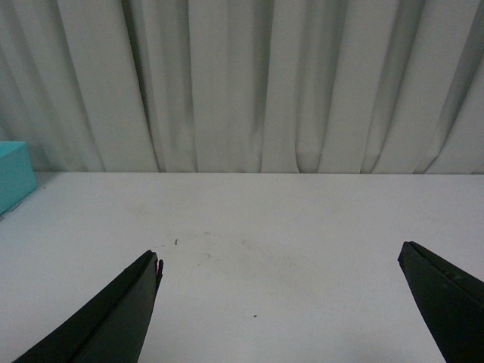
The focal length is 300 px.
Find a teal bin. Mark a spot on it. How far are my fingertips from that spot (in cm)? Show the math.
Where the fingertips would meet: pixel (265, 252), depth ≈ 10.0 cm
Teal bin: pixel (17, 179), depth ≈ 58.2 cm
Forward = object depth - fingertip depth = 58.2 - 10.0 = 48.2 cm
Right of the fingertips ≈ -44.6 cm
Down from the fingertips ≈ -3.3 cm
Straight-line distance = √(forward² + right² + down²) = √(48.2² + (-44.6)² + (-3.3)²) = 65.8 cm
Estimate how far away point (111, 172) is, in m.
0.67
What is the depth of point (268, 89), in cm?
53.8
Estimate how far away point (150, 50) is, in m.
0.51
